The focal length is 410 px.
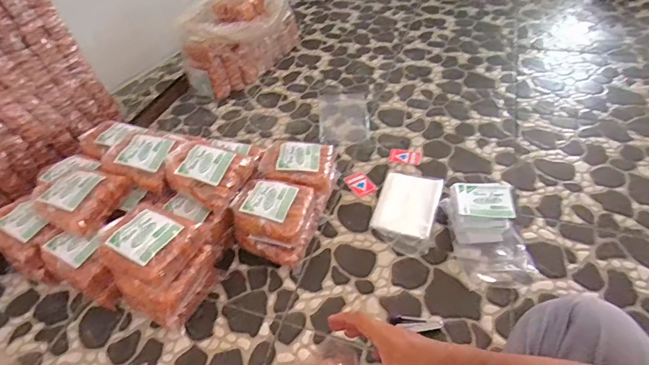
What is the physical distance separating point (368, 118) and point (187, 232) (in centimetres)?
65.7

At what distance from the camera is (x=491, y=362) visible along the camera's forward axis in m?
0.45

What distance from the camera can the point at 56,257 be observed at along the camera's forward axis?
0.76 metres

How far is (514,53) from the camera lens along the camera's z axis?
1412 millimetres

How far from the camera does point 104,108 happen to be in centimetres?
119.2

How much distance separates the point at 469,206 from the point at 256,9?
0.89 meters

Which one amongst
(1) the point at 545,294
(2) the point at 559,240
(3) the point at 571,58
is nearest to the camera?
(1) the point at 545,294

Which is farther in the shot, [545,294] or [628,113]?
[628,113]

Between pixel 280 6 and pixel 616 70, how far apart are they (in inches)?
42.54

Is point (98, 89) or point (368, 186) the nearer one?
point (368, 186)

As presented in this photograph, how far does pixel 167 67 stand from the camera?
4.959 feet

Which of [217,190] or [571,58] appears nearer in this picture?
[217,190]

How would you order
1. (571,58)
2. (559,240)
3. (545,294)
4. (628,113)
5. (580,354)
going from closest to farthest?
(580,354) → (545,294) → (559,240) → (628,113) → (571,58)

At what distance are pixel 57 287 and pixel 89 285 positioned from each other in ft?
0.51

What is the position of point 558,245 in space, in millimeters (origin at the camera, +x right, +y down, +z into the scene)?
(489, 132, 854)

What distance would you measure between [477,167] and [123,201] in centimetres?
83.4

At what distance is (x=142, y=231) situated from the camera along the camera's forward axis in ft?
2.33

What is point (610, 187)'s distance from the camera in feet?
3.09

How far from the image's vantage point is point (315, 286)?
0.82 m

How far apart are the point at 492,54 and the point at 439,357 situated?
118.8 centimetres

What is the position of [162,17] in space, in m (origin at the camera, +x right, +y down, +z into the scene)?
(-0.751, -0.764, 1.896)

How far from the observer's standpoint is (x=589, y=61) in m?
1.31

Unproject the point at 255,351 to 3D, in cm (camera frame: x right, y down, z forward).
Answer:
(-12.5, 30.8, 74.3)
